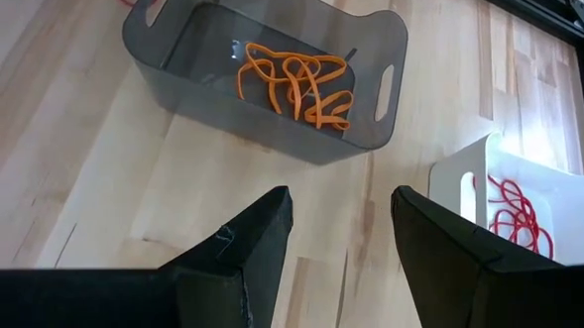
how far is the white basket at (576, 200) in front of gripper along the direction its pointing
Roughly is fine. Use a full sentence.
The approach depth from the fingertips to the white basket at (576, 200) is about 22 cm.
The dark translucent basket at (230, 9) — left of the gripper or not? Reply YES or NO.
YES
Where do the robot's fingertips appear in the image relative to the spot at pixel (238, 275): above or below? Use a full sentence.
The robot's fingertips appear above the spot at pixel (238, 275) in the image.
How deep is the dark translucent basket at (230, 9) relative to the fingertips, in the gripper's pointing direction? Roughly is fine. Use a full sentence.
Projected onto the approach axis, the distance from the fingertips to the dark translucent basket at (230, 9) comes to 25 cm.
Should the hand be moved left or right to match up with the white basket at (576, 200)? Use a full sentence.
With respect to the fingers, the white basket at (576, 200) is located on the right.
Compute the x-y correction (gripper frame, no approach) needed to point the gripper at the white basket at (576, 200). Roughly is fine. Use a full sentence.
To line the gripper up with the white basket at (576, 200) in its own frame, it should move 28 cm right and 13 cm down.
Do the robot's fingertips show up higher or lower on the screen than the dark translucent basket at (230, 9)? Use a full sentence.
In the picture, the robot's fingertips appear lower than the dark translucent basket at (230, 9).
